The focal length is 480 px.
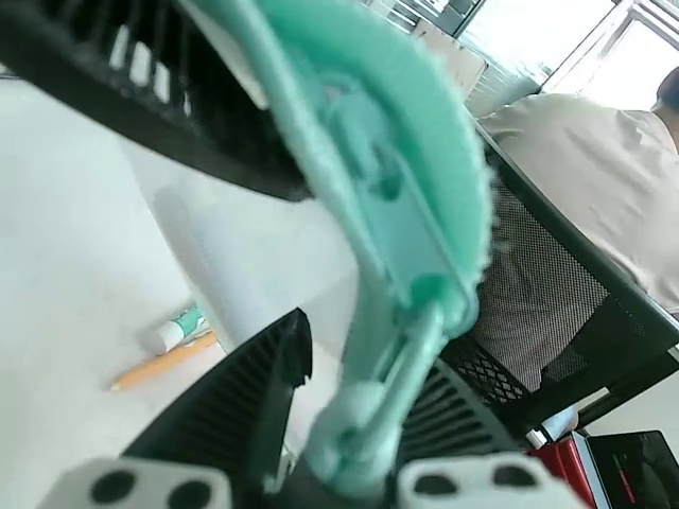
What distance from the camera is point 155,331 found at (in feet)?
1.16

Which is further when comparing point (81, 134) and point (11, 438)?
point (81, 134)

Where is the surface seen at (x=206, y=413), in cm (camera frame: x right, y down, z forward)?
(-2.9, 3.1, 9.4)

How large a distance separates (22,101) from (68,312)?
0.21 meters

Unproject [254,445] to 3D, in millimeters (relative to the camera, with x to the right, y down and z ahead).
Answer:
(-18, 36, 90)

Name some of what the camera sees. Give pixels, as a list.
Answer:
- zip [393, 180]

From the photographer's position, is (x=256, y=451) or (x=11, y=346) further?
(x=11, y=346)

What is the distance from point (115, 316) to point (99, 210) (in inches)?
3.95

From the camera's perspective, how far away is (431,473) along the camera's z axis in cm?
7.8

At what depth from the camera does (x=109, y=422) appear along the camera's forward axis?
30.2 cm

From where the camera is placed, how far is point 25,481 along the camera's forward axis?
256 millimetres

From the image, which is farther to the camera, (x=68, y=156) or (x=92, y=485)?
(x=68, y=156)

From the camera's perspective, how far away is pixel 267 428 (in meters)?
0.10

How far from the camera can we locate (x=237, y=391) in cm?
10.1

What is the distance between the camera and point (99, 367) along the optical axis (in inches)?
12.38

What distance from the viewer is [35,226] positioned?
0.34m

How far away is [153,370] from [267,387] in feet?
0.89

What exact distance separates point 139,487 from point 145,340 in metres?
0.30
